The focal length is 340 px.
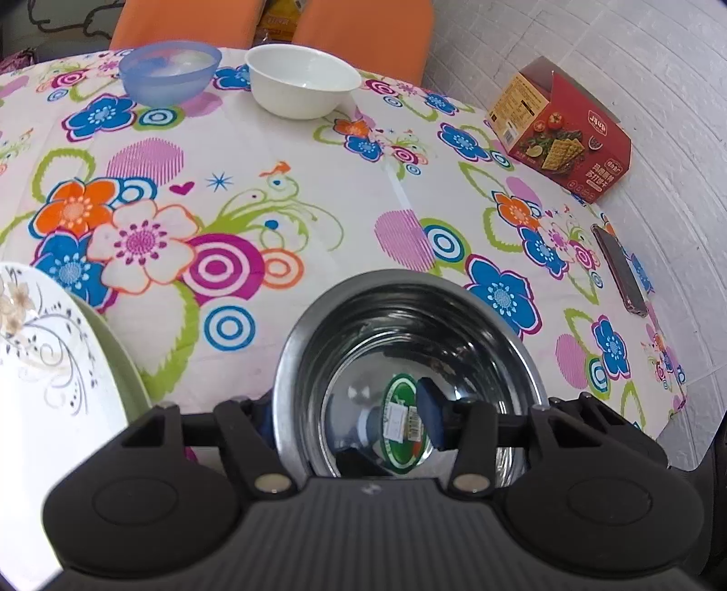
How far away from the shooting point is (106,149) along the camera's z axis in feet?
0.58

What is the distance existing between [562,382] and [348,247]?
20.2cm

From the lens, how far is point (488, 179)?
365mm

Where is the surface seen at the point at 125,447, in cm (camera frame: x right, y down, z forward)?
(-6.7, 3.9, 6.6)

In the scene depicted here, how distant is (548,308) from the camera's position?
11.26 inches

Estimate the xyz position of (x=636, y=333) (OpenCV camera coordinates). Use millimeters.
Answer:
(355, 42, 360)

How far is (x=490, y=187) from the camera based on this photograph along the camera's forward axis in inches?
14.02

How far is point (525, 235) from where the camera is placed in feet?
1.10

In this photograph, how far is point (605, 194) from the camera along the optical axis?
0.51 meters

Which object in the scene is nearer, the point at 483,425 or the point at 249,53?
the point at 483,425

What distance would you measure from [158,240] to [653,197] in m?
0.68

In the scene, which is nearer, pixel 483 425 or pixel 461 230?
pixel 483 425

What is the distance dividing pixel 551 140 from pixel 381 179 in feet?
1.04

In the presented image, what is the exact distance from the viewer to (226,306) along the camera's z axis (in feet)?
0.55

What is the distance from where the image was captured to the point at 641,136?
1.360 ft

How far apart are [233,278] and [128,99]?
0.24 meters

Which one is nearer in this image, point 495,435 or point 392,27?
point 495,435

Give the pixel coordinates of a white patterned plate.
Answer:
(41, 378)
